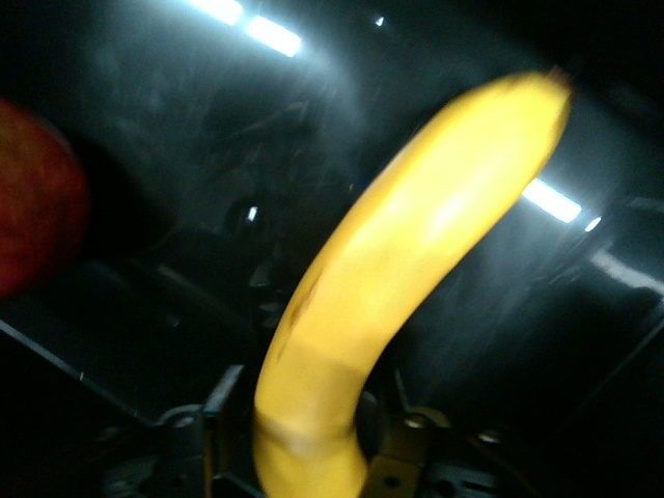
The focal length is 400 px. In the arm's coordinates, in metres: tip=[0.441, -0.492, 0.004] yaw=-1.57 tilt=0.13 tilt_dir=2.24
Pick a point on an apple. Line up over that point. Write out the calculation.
Apple: pixel (45, 191)
Going straight down, the gripper lands at: (310, 405)
Offset right in the image ~ -0.078 m
Offset up in the image ~ 0.089 m
Image right, in the arm's axes = (cos(yaw), sin(yaw)) = (cos(-1.57), sin(-1.57)) = (0.001, -1.000)
Image up, in the arm's axes = (-sin(yaw), cos(yaw)) = (1.000, 0.001)
Move = offset right * image right + offset up * image up = -0.078 * (0.001, -1.000) + 0.089 * (1.000, 0.001) = (0.089, 0.078) m
Target = tip + move = (0.441, -0.492) + (0.089, 0.078) = (0.530, -0.414) m
Length of the move = sqrt(0.089**2 + 0.078**2) = 0.118 m
Lined up before moving (within 0.02 m)? 0.118 >= 0.02, so no
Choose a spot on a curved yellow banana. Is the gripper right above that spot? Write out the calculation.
Curved yellow banana: pixel (446, 189)
Going straight down, the gripper lands at: (310, 405)
Offset right in the image ~ 0.045 m
Offset up in the image ~ 0.087 m
Image right, in the arm's axes = (cos(yaw), sin(yaw)) = (cos(-1.57), sin(-1.57)) = (0.001, -1.000)
Image up, in the arm's axes = (-sin(yaw), cos(yaw)) = (1.000, 0.001)
Move = offset right * image right + offset up * image up = 0.045 * (0.001, -1.000) + 0.087 * (1.000, 0.001) = (0.087, -0.045) m
Target = tip + move = (0.441, -0.492) + (0.087, -0.045) = (0.528, -0.537) m
Length of the move = sqrt(0.087**2 + (-0.045)**2) = 0.098 m
Lined up (within 0.02 m)? 0.098 >= 0.02, so no
